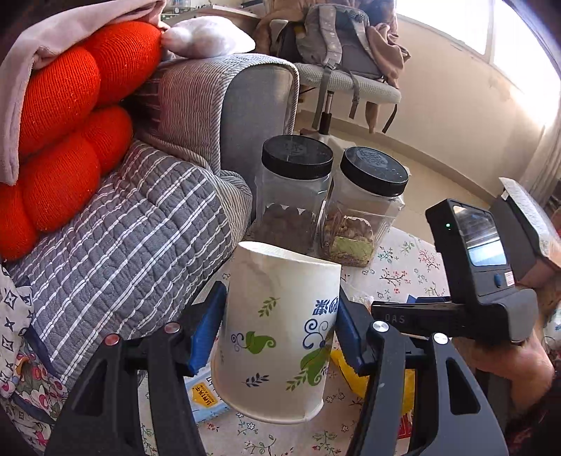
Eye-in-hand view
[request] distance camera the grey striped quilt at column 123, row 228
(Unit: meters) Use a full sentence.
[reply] Looking through the camera, the grey striped quilt at column 123, row 228 is about 0.180 m away.
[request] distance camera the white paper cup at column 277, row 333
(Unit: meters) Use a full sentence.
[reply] Looking through the camera, the white paper cup at column 277, row 333 is about 0.083 m away.
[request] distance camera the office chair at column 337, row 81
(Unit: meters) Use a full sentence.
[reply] Looking through the camera, the office chair at column 337, row 81 is about 0.555 m away.
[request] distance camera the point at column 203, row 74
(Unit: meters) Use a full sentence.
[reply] Looking through the camera, the point at column 203, row 74 is about 0.185 m away.
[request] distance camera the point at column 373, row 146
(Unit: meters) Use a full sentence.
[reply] Looking through the camera, the point at column 373, row 146 is about 1.349 m away.
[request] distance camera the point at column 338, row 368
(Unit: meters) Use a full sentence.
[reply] Looking through the camera, the point at column 338, row 368 is about 0.218 m away.
